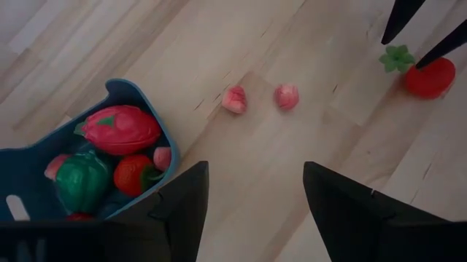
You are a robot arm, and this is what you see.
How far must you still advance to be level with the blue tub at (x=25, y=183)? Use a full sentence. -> Measured along the approach axis, the fingertips are short of the blue tub by 9.6 cm.
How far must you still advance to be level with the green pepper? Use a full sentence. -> Measured along the approach axis, the fingertips are short of the green pepper by 8.7 cm.
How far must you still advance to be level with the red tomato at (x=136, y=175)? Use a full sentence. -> Measured along the approach axis, the fingertips are short of the red tomato at (x=136, y=175) by 9.4 cm.
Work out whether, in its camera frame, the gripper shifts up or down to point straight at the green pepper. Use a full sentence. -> From the wrist cam's viewpoint, getting the tool on the green pepper means going down.
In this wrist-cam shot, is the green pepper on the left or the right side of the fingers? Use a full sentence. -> For alignment with the green pepper, the direction of travel is left.
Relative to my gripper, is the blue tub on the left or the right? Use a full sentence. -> With respect to the fingers, the blue tub is located on the left.
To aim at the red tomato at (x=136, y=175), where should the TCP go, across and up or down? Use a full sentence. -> Lining up the fingers on the red tomato at (x=136, y=175) means moving them 10.1 cm left and 5.6 cm down.
